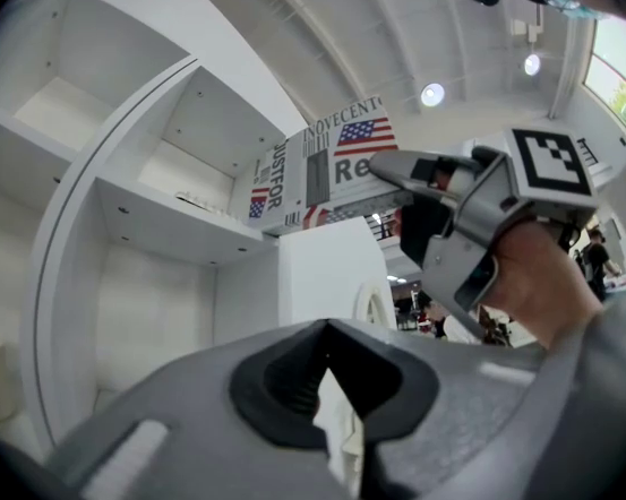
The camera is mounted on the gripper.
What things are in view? White shelves, a flag-print box, grippers, a hand, ceiling lights, people
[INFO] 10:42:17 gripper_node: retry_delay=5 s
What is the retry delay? 5 s
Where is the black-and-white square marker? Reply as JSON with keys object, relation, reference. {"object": "black-and-white square marker", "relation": "on", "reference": "hand-held gripper"}
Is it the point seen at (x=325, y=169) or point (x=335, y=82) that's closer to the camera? point seen at (x=325, y=169)
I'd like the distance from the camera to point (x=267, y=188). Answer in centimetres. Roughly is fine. 26
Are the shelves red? No, the shelves are white.
